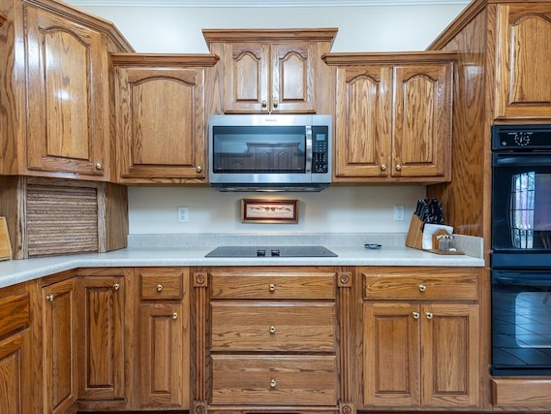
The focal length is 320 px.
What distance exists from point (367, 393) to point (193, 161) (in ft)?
5.35

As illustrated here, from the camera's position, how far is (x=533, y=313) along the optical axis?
1.70 meters

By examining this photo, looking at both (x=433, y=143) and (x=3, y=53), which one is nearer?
(x=3, y=53)

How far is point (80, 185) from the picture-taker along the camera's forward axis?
6.29ft

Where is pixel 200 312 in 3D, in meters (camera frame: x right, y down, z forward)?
(-0.40, 0.56, 1.72)

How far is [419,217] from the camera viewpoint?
2.17 m

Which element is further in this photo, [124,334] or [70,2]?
[70,2]

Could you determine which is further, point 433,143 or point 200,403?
point 433,143

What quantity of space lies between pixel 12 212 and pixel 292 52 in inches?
71.2

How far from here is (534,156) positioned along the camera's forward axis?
169cm

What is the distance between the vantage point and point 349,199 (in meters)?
2.39

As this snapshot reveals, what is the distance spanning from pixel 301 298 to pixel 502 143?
1310 millimetres

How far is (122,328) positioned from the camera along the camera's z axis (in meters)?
1.70

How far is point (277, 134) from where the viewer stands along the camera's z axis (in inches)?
77.4

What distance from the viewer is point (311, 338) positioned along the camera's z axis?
5.65 ft

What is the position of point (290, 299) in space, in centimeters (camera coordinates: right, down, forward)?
(8, 49, 173)

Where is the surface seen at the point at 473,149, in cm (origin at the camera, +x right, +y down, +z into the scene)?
(108, -31, 181)

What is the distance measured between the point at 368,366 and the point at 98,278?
4.93ft

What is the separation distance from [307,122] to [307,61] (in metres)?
0.39

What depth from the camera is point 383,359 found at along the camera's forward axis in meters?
1.73

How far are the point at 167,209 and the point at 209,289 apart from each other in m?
0.88
